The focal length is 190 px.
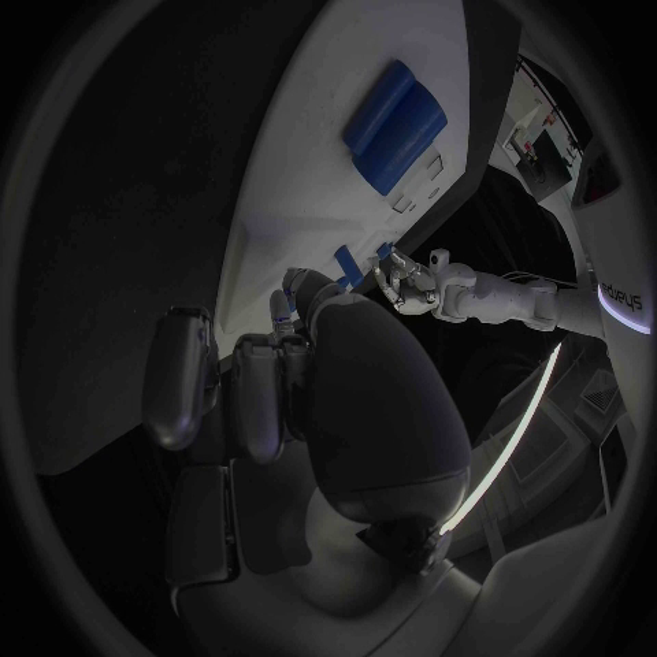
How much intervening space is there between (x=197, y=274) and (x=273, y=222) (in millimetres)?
61

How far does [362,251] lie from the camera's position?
26.8 cm

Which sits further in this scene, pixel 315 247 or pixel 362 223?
pixel 362 223

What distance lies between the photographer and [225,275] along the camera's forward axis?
0.126 metres

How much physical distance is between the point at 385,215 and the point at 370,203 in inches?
2.30

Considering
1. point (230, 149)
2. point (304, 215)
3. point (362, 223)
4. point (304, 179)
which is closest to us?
point (230, 149)

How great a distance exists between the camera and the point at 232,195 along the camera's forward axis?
85mm

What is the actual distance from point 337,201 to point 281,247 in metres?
0.057

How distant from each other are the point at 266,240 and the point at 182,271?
0.059 meters

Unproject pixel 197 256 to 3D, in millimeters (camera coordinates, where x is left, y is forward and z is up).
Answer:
(80, 100, 37)

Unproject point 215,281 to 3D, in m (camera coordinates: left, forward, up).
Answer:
(0.084, 0.131, 0.030)

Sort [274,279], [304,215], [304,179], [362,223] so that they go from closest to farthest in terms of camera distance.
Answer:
[304,179] < [304,215] < [274,279] < [362,223]

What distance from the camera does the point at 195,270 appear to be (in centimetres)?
10.7

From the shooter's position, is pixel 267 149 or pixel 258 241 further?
pixel 258 241

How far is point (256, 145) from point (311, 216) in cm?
7.1

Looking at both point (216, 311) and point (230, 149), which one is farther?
point (216, 311)

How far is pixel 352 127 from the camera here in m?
0.077

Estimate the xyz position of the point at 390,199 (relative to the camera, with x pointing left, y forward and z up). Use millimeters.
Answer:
(-65, 151, 97)

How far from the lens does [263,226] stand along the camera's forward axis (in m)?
0.103

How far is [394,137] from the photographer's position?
7.4 cm

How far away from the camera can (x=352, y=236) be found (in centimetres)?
18.7

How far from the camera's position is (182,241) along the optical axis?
0.273 feet

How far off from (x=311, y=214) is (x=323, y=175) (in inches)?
1.17
